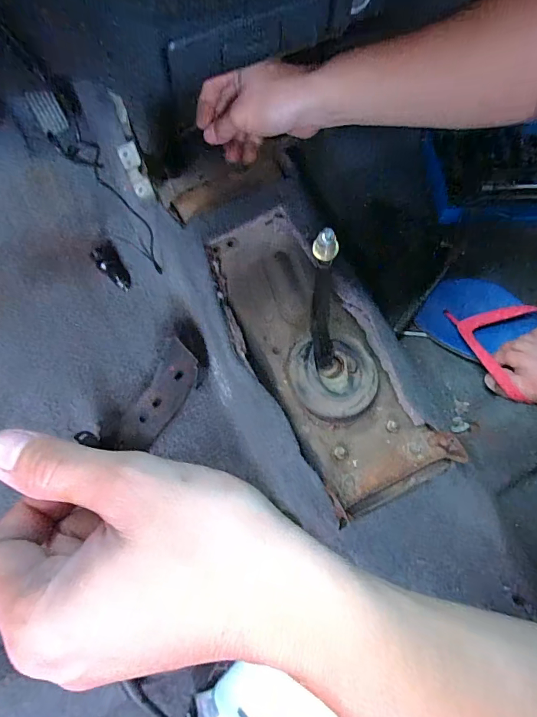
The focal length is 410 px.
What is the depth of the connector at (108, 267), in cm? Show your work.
Opposite edges: (100, 243), (126, 290)
True span ≈ 8.7 cm
Span in pixels = √((126 - 100)² + (290 - 243)²) = 54 px
Depth = focal length × true span / span in pixels = 410 × 8.7 / 54 = 66.1 cm
